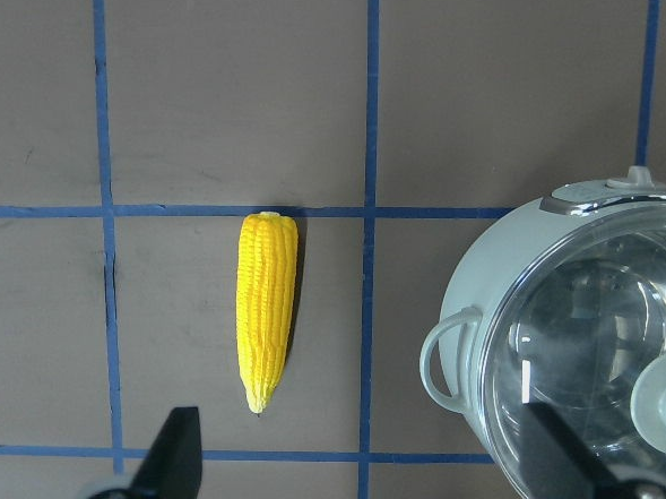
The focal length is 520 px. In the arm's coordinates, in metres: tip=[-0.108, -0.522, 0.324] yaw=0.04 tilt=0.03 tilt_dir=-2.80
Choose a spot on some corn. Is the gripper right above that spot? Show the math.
Corn: at (267, 306)
Going straight down, the gripper lands at: (338, 251)
Gap right in the picture ≈ -0.061 m
Gap up in the picture ≈ -0.040 m
Picture right, in the arm's axes = (cos(yaw), sin(yaw)) = (cos(0.04), sin(0.04)) = (0.999, 0.040)
Picture up, in the arm's axes = (-sin(yaw), cos(yaw)) = (-0.040, 0.999)
Move = gap right × picture right + gap up × picture up = -0.061 × (0.999, 0.040) + (-0.040) × (-0.040, 0.999) = (-0.059, -0.042) m
Target = tip + move = (-0.108, -0.522) + (-0.059, -0.042) = (-0.167, -0.564) m
Distance to move = √((-0.059)² + (-0.042)²) = 0.072 m
Lined up (within 0.02 m)? 0.072 ≥ 0.02, so no
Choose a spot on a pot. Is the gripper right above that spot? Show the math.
Pot: at (482, 285)
Going straight down, the gripper lands at: (338, 251)
Gap right in the picture ≈ 0.106 m
Gap up in the picture ≈ -0.012 m
Picture right, in the arm's axes = (cos(yaw), sin(yaw)) = (cos(0.04), sin(0.04)) = (0.999, 0.040)
Picture up, in the arm's axes = (-sin(yaw), cos(yaw)) = (-0.040, 0.999)
Move = gap right × picture right + gap up × picture up = 0.106 × (0.999, 0.040) + (-0.012) × (-0.040, 0.999) = (0.106, -0.008) m
Target = tip + move = (-0.108, -0.522) + (0.106, -0.008) = (-0.002, -0.530) m
Distance to move = √(0.106² + (-0.008)²) = 0.106 m
Lined up (within 0.02 m)? 0.106 ≥ 0.02, so no
